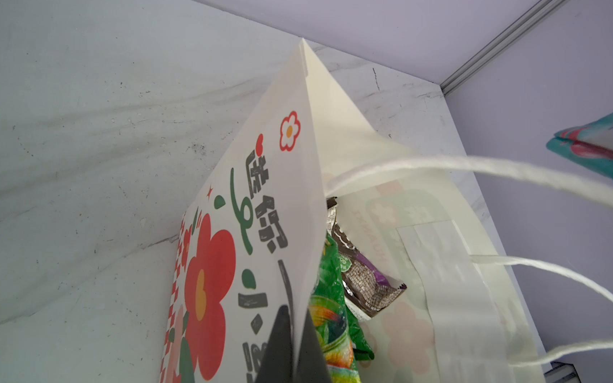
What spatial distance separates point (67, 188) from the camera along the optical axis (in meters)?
0.27

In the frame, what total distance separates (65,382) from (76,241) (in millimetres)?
125

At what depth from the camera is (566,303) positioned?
22.60 inches

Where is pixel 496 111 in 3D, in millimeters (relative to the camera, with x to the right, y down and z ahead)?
(522, -209, 692)

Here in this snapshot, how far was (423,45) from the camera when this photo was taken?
65.9 cm

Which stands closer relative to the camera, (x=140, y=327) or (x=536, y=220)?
(x=140, y=327)

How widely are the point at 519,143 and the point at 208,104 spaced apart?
2.486ft

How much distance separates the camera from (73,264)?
0.25 meters

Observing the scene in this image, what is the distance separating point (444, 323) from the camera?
22.5 centimetres

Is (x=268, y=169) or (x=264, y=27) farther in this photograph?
(x=264, y=27)

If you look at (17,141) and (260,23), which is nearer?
(17,141)

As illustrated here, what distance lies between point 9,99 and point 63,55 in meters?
0.09

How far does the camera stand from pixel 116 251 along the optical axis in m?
0.27

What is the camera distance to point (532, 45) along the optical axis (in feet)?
2.05

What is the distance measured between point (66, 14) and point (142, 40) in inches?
3.94

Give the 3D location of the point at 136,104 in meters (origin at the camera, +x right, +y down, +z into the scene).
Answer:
(-0.249, -0.119, 0.340)

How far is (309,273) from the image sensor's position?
0.08 m
